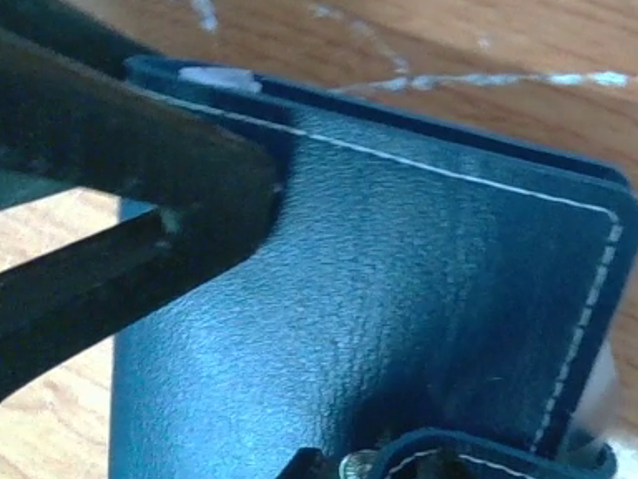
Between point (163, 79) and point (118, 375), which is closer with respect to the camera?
point (163, 79)

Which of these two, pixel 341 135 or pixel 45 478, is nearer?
pixel 341 135

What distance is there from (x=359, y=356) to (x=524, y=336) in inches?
0.92

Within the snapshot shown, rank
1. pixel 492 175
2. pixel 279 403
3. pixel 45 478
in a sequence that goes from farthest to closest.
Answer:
pixel 45 478 > pixel 279 403 > pixel 492 175

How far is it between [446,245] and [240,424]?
46 mm

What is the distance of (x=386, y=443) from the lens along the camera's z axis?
0.310 ft

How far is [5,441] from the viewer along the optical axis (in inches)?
6.53

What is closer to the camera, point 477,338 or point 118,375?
point 477,338

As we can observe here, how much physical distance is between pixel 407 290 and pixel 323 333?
0.01 metres

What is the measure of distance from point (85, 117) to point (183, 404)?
0.189 feet

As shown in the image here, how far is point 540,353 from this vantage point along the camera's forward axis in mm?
83

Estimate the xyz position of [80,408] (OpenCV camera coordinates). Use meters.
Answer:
(-0.053, 0.038, 0.150)

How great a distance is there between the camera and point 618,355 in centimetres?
9.3

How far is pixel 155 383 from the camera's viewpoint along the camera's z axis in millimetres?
110

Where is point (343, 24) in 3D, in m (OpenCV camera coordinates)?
(0.004, -0.032, 0.098)

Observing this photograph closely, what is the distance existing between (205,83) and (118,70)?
0.02 metres

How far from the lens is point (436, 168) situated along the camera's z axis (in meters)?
0.08

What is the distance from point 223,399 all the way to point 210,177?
0.135ft

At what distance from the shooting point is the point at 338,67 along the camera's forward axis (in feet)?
0.33

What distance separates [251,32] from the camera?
10.5 centimetres

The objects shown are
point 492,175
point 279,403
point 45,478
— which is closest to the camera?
point 492,175

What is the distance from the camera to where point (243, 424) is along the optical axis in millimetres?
104

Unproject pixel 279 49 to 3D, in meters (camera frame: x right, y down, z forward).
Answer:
(-0.006, -0.030, 0.104)
